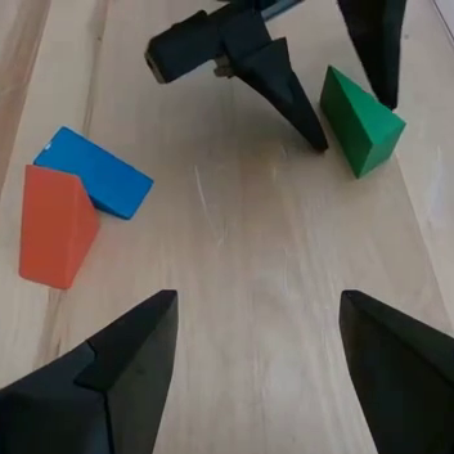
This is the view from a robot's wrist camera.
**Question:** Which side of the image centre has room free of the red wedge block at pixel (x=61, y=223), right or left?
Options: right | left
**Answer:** right

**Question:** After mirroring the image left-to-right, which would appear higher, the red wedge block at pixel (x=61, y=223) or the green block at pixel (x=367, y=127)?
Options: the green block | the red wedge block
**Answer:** the green block

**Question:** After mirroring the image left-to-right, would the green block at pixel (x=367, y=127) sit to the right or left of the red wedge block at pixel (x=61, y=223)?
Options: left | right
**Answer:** left

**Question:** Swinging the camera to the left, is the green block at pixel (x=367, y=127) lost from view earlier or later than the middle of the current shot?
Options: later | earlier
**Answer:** earlier

